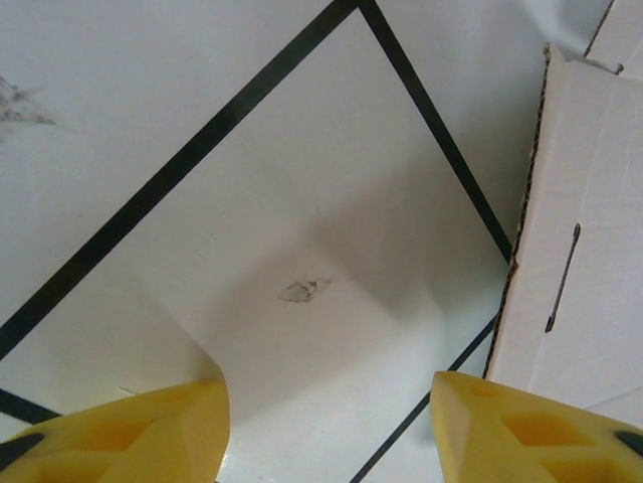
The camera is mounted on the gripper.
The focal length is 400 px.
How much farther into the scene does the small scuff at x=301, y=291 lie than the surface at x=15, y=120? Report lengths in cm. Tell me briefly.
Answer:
3 centimetres behind.
